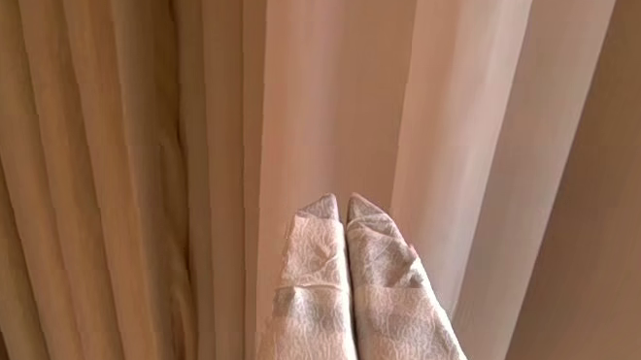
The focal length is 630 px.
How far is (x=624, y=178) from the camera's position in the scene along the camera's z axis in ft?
1.29

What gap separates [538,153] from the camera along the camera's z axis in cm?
38.0

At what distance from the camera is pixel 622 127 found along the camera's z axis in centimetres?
38.7

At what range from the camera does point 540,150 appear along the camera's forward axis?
1.247 feet

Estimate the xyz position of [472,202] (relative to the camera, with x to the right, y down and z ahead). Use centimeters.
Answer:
(8.9, 1.5, 37.9)

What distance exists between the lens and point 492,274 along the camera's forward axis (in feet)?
1.34

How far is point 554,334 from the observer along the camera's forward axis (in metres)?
0.45

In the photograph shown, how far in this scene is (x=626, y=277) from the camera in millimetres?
405

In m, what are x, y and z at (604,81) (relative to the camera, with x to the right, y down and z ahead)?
(0.166, -0.056, 0.388)

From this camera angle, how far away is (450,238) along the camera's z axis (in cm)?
38.8

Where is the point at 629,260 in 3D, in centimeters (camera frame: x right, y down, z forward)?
(19.4, 5.1, 40.2)

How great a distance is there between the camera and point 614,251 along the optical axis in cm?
40.7

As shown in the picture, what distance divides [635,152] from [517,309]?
4.76 inches
